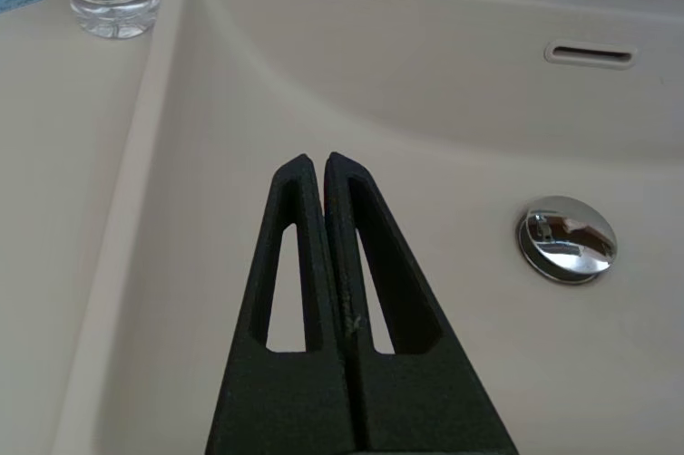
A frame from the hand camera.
The drain plug lies at a distance from the basin of about 16 cm.
Along the camera's viewing axis, the basin is 45 cm out.
From the lens, the drain plug is about 43 cm away.
The drain plug is approximately 7 cm in width.
